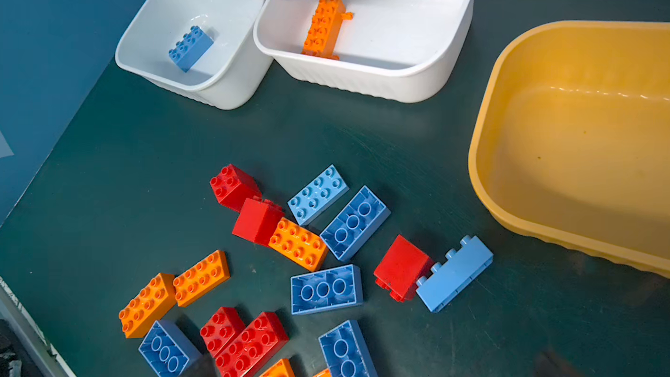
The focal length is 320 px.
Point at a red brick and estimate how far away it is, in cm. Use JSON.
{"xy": [400, 267], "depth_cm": 27.0}
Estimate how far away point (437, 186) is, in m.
0.315
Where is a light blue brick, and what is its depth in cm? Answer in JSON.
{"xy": [454, 274], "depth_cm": 25.3}
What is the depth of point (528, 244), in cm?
27.2
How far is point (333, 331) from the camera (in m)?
0.280
